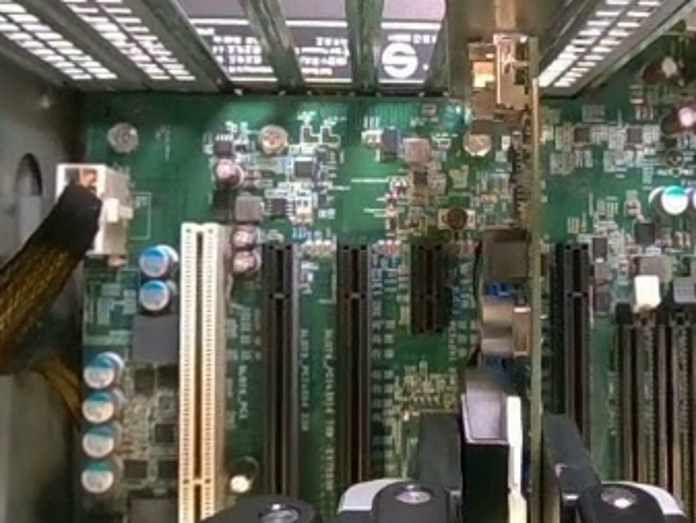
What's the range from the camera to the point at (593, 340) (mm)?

229

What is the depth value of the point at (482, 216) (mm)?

231

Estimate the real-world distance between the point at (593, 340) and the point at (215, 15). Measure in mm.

136

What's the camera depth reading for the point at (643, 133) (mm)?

230

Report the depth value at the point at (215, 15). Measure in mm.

169

